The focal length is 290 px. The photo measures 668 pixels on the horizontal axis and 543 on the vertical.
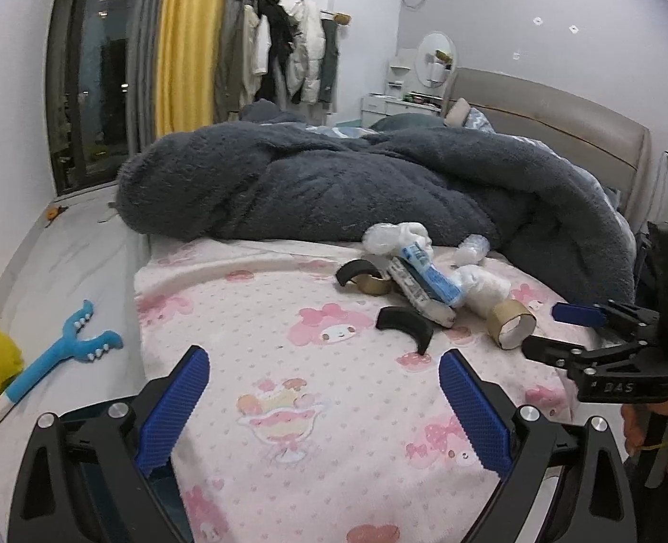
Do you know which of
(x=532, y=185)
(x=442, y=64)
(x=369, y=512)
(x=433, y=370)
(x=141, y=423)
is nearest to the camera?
(x=141, y=423)

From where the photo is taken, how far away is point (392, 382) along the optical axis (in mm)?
214

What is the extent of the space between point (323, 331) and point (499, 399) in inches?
7.43

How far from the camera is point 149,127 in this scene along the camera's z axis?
54.74 inches

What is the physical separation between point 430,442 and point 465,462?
32mm

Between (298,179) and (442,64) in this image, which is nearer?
(298,179)

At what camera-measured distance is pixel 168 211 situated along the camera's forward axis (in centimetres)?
28.5

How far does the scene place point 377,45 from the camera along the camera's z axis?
6.501 ft

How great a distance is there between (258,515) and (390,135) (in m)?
0.567

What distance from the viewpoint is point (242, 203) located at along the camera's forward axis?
330mm

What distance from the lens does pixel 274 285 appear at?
29.9 cm

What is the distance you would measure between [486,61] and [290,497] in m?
2.506

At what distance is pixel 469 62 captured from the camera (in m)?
1.655

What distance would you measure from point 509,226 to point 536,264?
0.072 m

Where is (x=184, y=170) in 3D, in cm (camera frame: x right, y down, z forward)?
(-16.3, -11.1, 27.7)

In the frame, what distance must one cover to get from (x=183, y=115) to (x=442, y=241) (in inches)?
72.51

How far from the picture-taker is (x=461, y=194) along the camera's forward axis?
0.422 meters

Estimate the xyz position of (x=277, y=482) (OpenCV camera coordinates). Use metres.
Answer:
(-0.033, 0.131, 0.144)

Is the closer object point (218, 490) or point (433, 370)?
point (218, 490)

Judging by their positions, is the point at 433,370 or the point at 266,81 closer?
the point at 433,370

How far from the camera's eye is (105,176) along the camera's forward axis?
62.61 inches

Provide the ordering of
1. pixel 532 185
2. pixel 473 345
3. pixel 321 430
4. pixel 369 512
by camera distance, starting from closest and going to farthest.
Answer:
pixel 369 512 < pixel 321 430 < pixel 473 345 < pixel 532 185

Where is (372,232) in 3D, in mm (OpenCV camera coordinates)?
(45, -44, 331)
